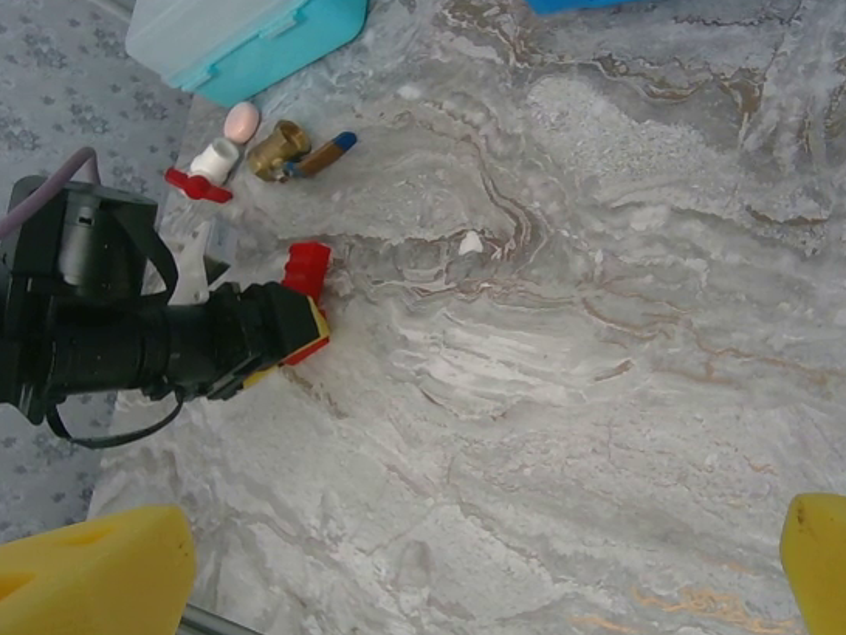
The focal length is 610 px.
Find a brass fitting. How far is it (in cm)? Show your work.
Position in the image: (287, 143)
Endpoints: (255, 175), (301, 129)
Size in the image = sqrt((301 - 255)^2 + (175 - 129)^2) = 65 px
True size ≈ 6.4 cm
Distance from the camera = focal length * true size / size in the image = 610 * 6.4 / 65 = 60.1 cm
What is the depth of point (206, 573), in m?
0.52
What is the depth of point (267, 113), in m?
0.68
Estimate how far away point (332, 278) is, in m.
0.52
